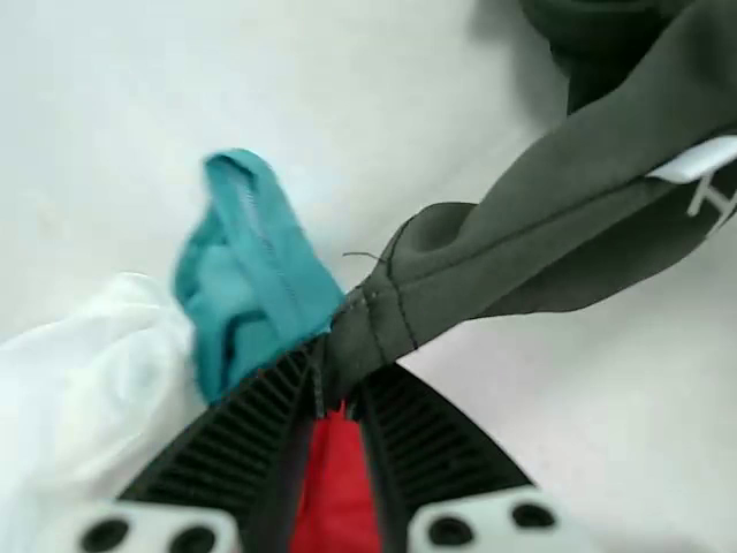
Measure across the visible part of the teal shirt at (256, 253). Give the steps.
True size ≈ 7.8 cm
Edges: (176, 300), (301, 228)
Size in the image = sqrt((301 - 176)^2 + (300 - 228)^2) = 144 px
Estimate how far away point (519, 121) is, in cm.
23.6
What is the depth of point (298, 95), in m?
0.26
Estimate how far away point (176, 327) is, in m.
0.25
